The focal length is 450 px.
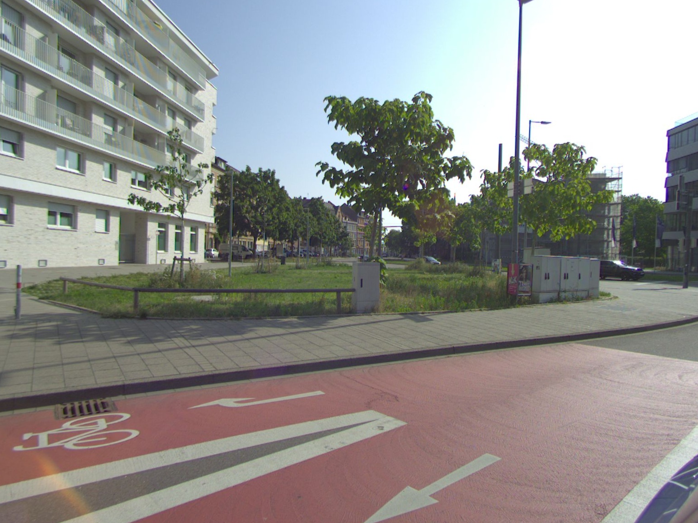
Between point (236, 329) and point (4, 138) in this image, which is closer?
point (236, 329)

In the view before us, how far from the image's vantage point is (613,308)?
43.7ft

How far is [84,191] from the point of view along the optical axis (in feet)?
82.5

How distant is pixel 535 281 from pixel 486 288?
2.29 metres

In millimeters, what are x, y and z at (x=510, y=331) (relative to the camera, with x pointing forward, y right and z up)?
(8884, 3087, -1291)

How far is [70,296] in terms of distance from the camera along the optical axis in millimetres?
11191

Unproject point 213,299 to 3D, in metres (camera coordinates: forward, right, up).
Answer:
(11.58, -3.55, -0.96)

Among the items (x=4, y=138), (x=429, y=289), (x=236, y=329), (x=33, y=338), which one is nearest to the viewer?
(x=33, y=338)

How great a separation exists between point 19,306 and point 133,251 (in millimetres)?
25048

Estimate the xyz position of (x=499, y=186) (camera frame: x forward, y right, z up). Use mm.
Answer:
(18678, 6083, 2928)

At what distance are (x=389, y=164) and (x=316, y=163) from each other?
3154 mm

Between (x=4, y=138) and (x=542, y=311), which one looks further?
(x=4, y=138)

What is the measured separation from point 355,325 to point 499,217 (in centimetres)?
2280

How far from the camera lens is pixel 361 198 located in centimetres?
1470

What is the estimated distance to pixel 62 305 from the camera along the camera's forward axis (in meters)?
9.87

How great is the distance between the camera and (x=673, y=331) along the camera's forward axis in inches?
408

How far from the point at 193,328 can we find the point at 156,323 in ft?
2.81

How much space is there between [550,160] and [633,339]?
10134mm

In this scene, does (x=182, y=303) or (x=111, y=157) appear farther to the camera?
(x=111, y=157)

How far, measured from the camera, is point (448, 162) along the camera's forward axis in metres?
12.2

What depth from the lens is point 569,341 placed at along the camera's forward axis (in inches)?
341

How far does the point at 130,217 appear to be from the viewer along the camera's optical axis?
33.0 metres

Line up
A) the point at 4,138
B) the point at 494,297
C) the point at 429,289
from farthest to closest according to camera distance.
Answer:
1. the point at 4,138
2. the point at 429,289
3. the point at 494,297
